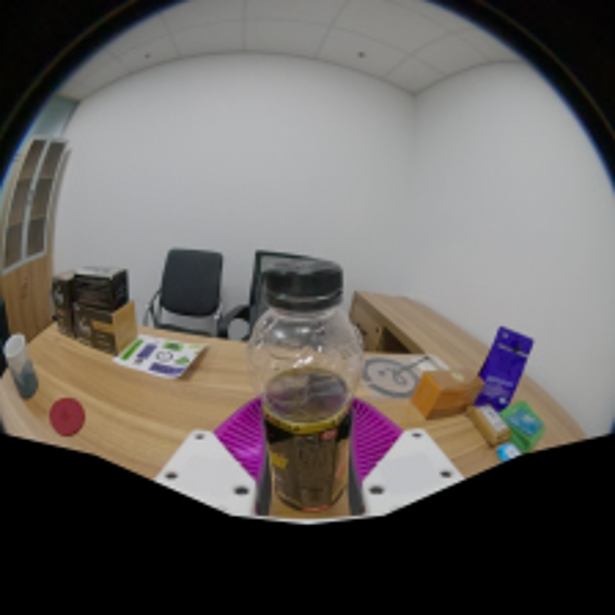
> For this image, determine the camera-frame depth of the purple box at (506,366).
I'd say 39.4 centimetres.
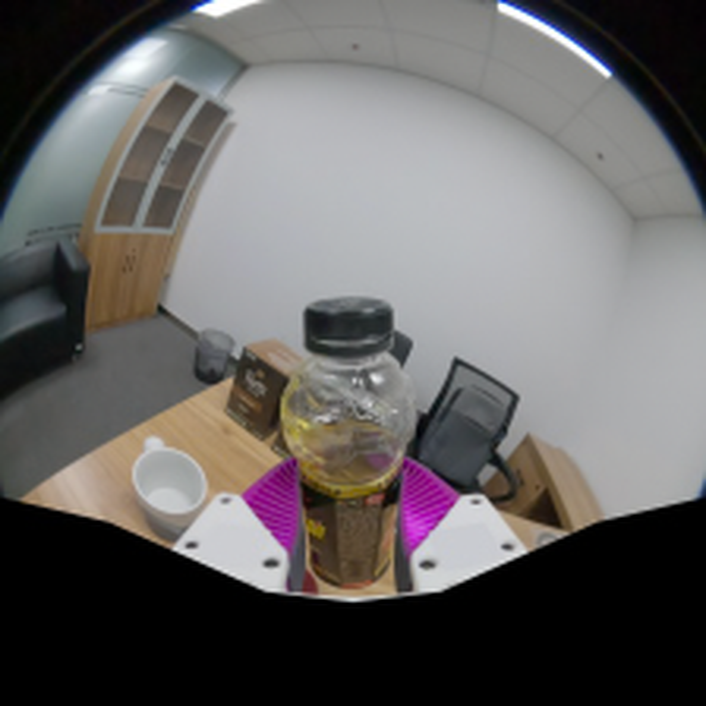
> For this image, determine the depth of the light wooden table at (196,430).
I'd say 40.4 centimetres.
